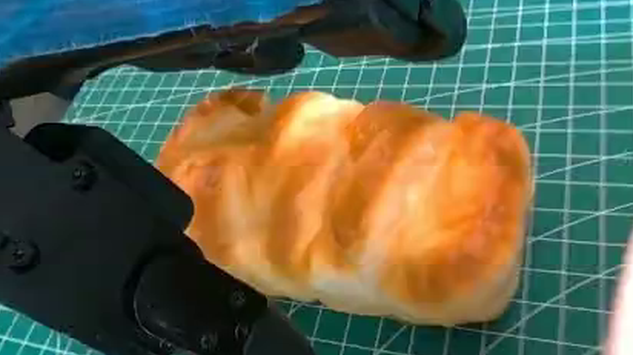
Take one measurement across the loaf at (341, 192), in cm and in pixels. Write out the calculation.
Actual size ≈ 5.7 cm
Edge pixels: (327, 306), (354, 102)
Size in the image = √((354 - 327)² + (306 - 102)²) = 206 px
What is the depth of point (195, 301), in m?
0.10
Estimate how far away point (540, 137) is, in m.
0.19
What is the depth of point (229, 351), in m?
0.10
